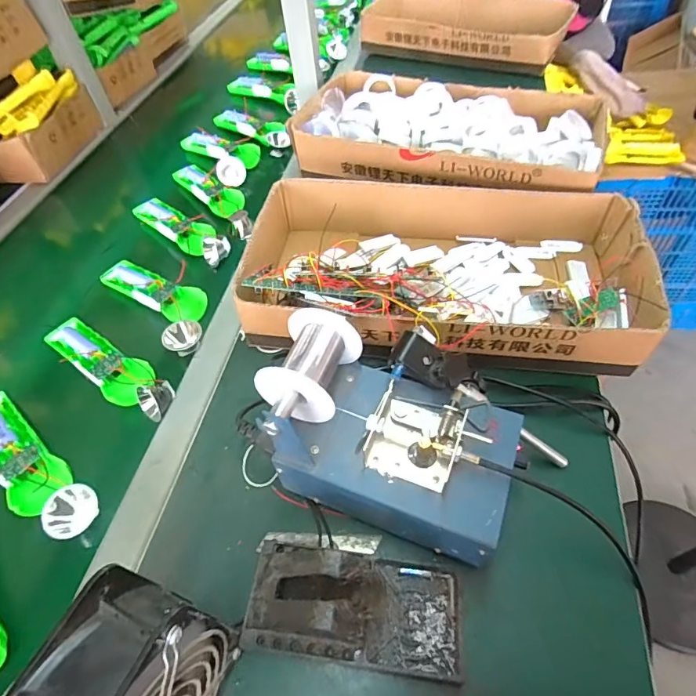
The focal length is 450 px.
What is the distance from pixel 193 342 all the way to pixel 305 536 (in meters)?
0.259

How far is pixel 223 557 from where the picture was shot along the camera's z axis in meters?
0.374

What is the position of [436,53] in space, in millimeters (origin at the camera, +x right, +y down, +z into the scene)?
(196, -653, 989)

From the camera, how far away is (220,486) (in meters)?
0.411

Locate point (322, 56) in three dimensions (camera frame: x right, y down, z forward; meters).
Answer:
(-0.059, -0.669, 1.025)

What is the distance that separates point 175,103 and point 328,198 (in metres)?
0.828

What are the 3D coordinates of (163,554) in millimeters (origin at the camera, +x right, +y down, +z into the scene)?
(-156, 175, 377)

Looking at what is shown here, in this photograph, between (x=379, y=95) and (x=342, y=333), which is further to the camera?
(x=379, y=95)

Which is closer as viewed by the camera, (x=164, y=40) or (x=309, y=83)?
(x=309, y=83)

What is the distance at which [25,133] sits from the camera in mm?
727

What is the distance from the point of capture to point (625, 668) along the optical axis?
0.318 meters

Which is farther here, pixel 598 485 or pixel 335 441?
pixel 598 485

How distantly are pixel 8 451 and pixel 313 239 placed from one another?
0.426 meters

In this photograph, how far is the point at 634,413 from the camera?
1.305m

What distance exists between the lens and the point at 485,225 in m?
0.581

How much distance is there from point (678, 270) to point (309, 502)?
1.405 metres

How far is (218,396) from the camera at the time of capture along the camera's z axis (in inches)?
18.88

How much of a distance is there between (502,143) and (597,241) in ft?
0.623

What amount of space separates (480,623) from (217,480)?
25.0 centimetres

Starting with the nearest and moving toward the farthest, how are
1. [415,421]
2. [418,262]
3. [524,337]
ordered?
[415,421] → [524,337] → [418,262]

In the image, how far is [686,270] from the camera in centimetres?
130.5

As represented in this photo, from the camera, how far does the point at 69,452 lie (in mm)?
889

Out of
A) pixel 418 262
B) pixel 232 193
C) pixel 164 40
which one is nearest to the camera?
pixel 418 262
